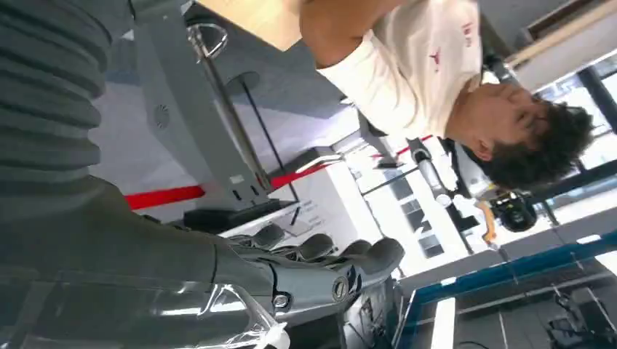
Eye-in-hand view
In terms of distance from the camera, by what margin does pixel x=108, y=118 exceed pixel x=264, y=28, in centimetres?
129.9 centimetres
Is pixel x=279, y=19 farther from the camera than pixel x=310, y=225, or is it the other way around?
pixel x=310, y=225
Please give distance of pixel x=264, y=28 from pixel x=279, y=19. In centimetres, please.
3.4 centimetres
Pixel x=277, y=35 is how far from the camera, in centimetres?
64.7 centimetres
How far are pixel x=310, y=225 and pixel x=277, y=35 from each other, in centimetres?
494.5 centimetres
